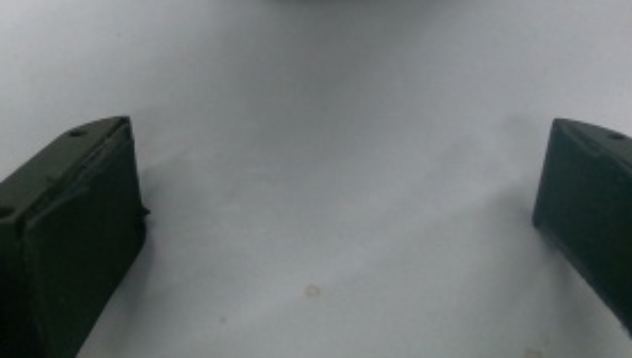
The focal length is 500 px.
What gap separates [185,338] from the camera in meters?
0.094

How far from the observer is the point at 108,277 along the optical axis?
79 mm

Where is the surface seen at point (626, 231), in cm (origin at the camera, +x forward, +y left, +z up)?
(7.4, -4.6, -0.8)

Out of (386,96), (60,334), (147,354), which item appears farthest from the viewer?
(386,96)

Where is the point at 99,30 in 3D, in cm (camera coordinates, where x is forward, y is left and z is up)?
(11.8, 5.3, 3.6)

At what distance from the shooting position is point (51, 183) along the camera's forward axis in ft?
0.216

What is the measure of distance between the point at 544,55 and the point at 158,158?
94 mm

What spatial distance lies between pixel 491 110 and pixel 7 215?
97mm

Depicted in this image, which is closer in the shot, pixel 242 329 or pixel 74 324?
pixel 74 324

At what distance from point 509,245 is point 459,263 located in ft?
0.037

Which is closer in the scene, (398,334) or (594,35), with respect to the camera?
(398,334)

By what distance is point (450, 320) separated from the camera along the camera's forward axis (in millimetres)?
97

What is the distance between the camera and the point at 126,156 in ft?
0.276

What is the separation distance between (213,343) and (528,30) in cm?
10.3

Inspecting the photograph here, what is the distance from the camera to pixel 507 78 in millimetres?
117

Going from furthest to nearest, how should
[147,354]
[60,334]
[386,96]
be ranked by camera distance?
[386,96] > [147,354] > [60,334]

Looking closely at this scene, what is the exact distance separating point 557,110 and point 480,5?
3.3cm

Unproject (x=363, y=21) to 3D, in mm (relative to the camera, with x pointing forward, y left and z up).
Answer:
(121, -12, 39)

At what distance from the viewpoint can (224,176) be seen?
105 mm

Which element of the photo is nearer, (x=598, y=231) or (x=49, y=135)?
(x=598, y=231)

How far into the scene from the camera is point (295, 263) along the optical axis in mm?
99

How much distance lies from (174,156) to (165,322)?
0.034 metres

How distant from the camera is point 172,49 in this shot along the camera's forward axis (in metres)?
0.117
